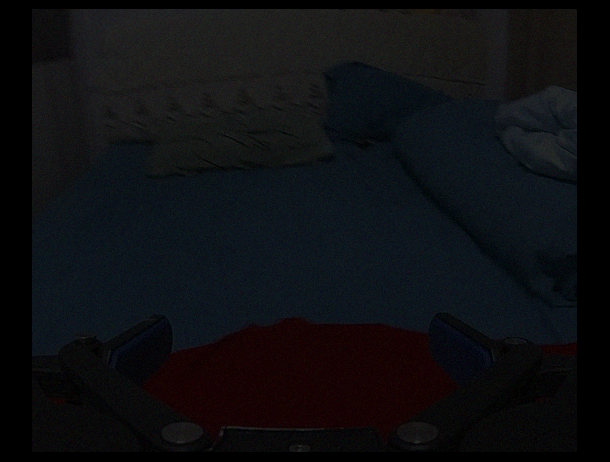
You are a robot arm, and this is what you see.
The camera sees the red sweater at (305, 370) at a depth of fifty-four centimetres.
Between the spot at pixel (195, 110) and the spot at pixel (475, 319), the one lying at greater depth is the spot at pixel (195, 110).
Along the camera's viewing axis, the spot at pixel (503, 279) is sixty-eight centimetres out.
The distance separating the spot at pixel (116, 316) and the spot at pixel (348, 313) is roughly forty-one centimetres.
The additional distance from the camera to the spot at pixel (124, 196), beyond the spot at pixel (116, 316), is forty-five centimetres.
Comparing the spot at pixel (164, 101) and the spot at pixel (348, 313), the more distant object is the spot at pixel (164, 101).
